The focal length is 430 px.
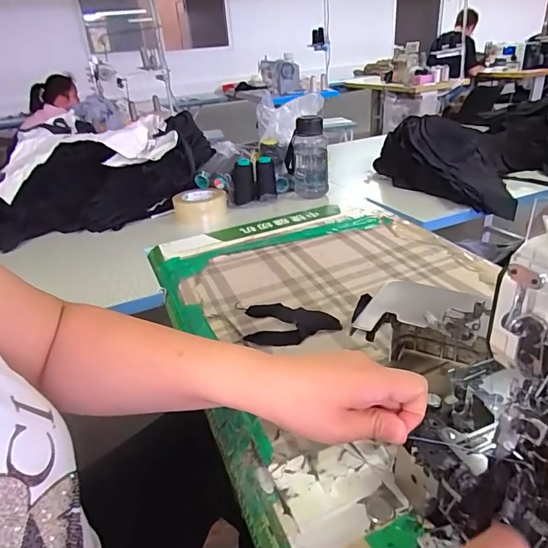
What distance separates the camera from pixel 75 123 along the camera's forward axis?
119.7 cm

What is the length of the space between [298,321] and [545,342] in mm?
384

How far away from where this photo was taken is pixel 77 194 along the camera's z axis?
1.008 m

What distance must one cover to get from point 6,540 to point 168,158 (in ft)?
3.082

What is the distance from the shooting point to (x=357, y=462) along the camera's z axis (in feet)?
1.342

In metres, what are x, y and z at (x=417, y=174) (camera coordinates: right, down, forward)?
(0.368, -0.256, 1.108)

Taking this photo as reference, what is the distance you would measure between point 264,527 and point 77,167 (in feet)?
3.029

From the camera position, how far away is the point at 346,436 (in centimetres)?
30.4

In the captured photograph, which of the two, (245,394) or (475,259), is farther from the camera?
(475,259)

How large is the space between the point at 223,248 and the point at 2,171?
60.9cm

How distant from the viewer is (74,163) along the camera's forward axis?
40.19 inches

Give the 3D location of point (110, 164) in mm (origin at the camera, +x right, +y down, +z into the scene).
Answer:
(-400, -269, 1053)

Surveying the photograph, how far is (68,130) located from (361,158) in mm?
970

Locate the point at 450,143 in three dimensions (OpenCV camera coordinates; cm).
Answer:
(49.7, -36.8, 121.6)

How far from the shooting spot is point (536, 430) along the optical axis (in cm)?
26.5

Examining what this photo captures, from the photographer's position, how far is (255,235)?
3.024 feet

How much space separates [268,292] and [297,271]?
84 mm

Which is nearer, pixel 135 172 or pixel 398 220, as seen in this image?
pixel 398 220

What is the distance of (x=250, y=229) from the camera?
3.098ft

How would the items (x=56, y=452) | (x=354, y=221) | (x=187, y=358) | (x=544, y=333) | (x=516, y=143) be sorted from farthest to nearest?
(x=516, y=143), (x=354, y=221), (x=187, y=358), (x=56, y=452), (x=544, y=333)

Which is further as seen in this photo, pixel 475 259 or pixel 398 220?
pixel 398 220

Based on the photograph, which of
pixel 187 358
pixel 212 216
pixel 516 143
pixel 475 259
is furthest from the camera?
pixel 516 143

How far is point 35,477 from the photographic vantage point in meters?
0.270
